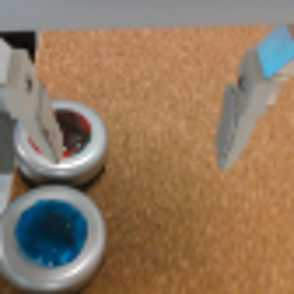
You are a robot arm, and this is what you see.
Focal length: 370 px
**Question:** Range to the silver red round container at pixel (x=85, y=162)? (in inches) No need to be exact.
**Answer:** 10

